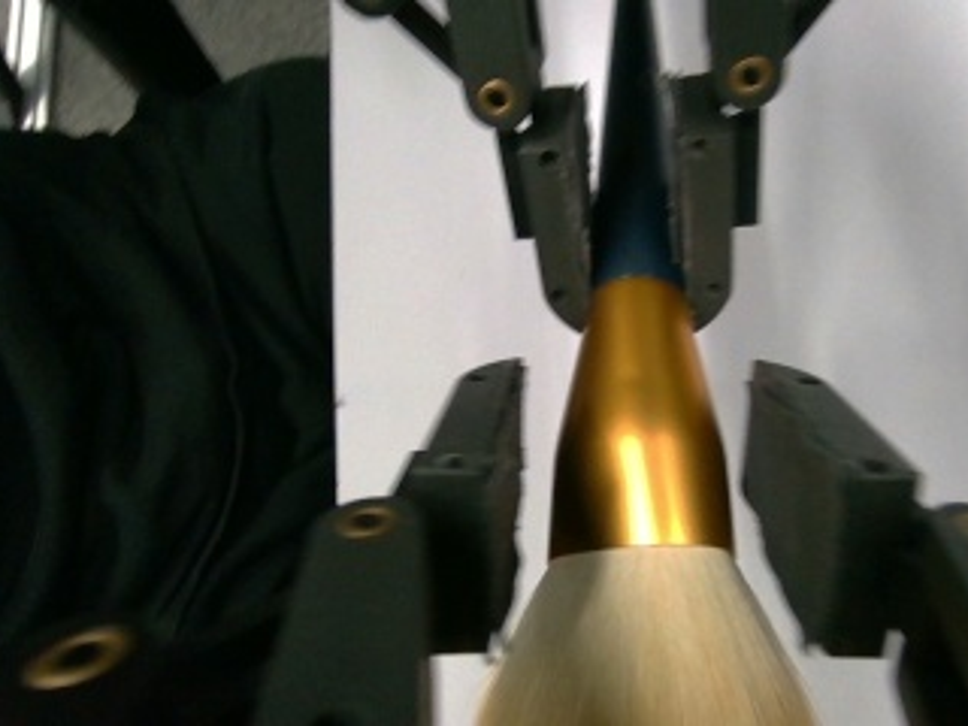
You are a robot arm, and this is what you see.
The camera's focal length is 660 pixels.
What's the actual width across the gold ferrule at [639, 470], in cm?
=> 1.9 centimeters
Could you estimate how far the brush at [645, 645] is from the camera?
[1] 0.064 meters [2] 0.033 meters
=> 1
